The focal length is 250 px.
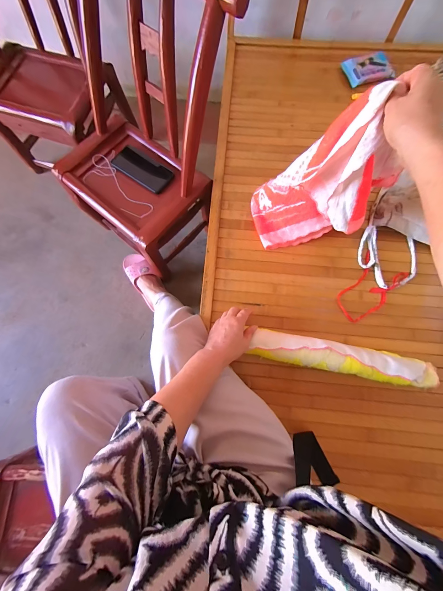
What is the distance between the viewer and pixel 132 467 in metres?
0.278

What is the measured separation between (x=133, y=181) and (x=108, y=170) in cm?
8.5

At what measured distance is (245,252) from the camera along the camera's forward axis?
61.4 cm

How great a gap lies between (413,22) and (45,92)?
1243 mm

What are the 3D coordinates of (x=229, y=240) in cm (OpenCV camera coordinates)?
(2.0, -13.6, 62.0)

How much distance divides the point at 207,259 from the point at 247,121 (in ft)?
1.425

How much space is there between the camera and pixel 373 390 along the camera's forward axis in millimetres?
515

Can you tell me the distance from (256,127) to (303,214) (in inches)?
13.74

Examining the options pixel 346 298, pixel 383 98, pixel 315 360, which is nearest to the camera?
pixel 383 98

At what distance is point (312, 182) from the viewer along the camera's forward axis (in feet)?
1.533

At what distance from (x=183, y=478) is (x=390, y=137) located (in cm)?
52.8

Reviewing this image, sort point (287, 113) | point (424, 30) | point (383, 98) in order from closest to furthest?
point (383, 98) < point (287, 113) < point (424, 30)

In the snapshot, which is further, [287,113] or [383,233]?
[287,113]

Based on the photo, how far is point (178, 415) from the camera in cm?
34.0

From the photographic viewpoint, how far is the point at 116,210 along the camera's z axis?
66.5cm

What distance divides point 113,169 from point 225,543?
0.801 meters

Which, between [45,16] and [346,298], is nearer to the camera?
[346,298]

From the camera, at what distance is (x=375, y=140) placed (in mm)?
349

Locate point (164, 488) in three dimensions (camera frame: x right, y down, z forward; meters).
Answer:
(-0.067, 0.228, 0.298)

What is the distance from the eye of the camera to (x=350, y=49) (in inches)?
30.10

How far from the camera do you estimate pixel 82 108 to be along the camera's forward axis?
0.732 m

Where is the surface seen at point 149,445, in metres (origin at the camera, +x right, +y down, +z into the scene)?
(-0.084, 0.176, 0.295)
